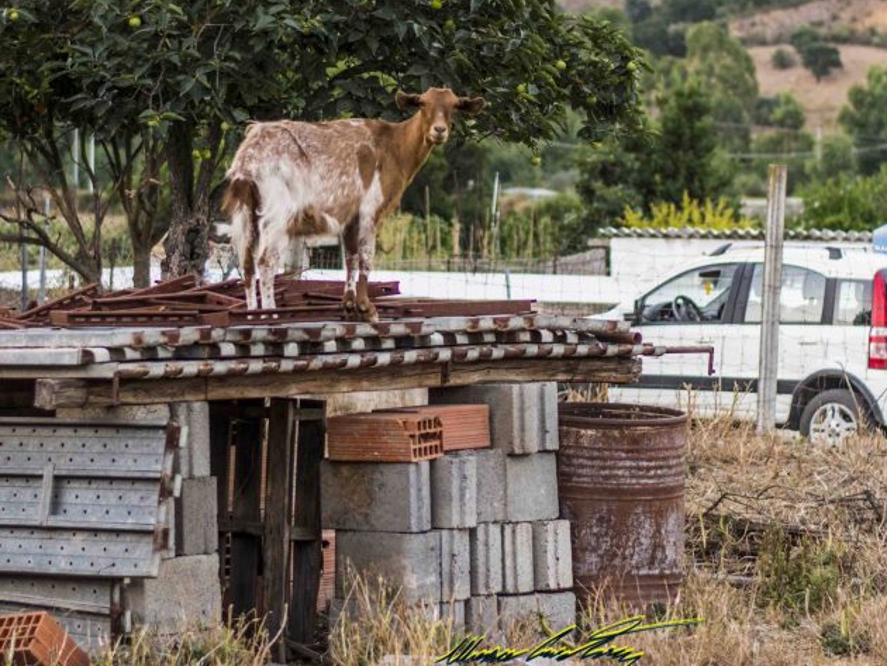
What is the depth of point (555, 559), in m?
16.750
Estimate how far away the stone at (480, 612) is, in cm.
1617.2
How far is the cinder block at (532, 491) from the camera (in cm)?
1679.7
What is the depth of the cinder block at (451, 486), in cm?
1592.2
